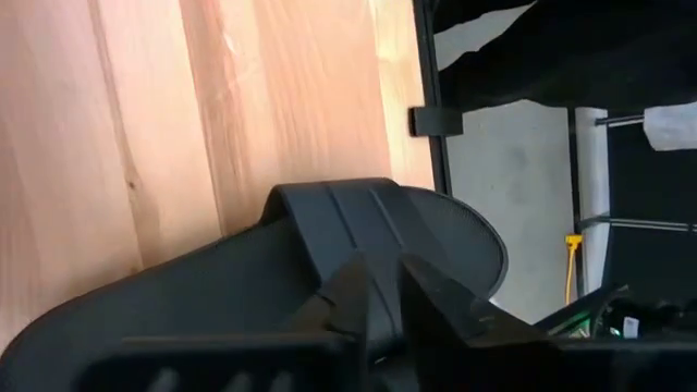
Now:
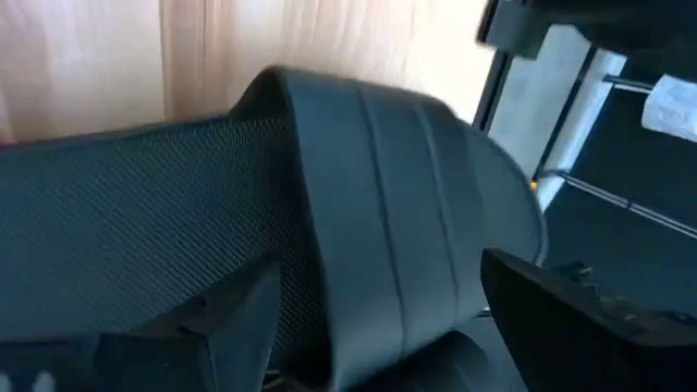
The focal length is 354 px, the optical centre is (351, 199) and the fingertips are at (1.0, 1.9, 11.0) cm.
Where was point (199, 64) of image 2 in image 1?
[236, 201]
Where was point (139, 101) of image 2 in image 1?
[206, 230]
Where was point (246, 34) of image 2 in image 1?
[258, 174]
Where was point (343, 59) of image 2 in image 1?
[323, 170]
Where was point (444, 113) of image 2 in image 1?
[390, 185]
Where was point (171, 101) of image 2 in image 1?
[224, 225]
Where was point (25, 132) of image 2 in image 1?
[148, 262]
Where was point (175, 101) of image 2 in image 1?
[226, 224]
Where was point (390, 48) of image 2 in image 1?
[353, 156]
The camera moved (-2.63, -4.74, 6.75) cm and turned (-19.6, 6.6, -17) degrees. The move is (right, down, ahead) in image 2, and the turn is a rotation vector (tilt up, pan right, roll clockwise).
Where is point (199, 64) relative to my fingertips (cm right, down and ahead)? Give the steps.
Same point in image 1: (236, 201)
Lens distortion: small
Without the rotation = (236, 201) rotated by (19.6, -6.6, 17) degrees = (202, 28)
Shift in y = 28 - 64 = -36 px
Pixels from centre = 28 - 199 = -171 px
Depth = (focal length × move down - pixels from centre × move ahead) / shift = (354 × (-4.74) - (-171) × 6.75) / (-36) = (-1677.96 - (-1154.25)) / (-36) = -523.71 / (-36) = 14.5 cm
Right of the camera = (x - centre x) × depth / focal length = (199 - 351) × 14.5 / 354 = -6.2 cm
Down from the camera = (y - centre y) × depth / focal length = (64 - 199) × 14.5 / 354 = -5.5 cm
From the fingertips = (right, down, depth) - fingertips = (-6.2, -5.5, 14.5) - (1.0, 1.9, 11.0) = (-7.2, -7.4, 3.5) cm
If I closed now, would that point be between the fingertips? no
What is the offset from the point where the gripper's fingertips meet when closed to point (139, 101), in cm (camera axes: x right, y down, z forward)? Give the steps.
Same point in image 1: (206, 230)
Lens distortion: small
Without the rotation = (206, 230) rotated by (19.6, -6.6, 17) degrees = (163, 50)
Shift in y = 50 - 101 = -51 px
Pixels from centre = 50 - 199 = -149 px
Depth = (focal length × move down - pixels from centre × move ahead) / shift = (354 × (-4.74) - (-149) × 6.75) / (-51) = (-1677.96 - (-1005.75)) / (-51) = -672.21 / (-51) = 13.2 cm
Right of the camera = (x - centre x) × depth / focal length = (139 - 351) × 13.2 / 354 = -7.9 cm
Down from the camera = (y - centre y) × depth / focal length = (101 - 199) × 13.2 / 354 = -3.7 cm
From the fingertips = (right, down, depth) - fingertips = (-7.9, -3.7, 13.2) - (1.0, 1.9, 11.0) = (-8.9, -5.6, 2.2) cm
If I closed now, would that point be between the fingertips? no
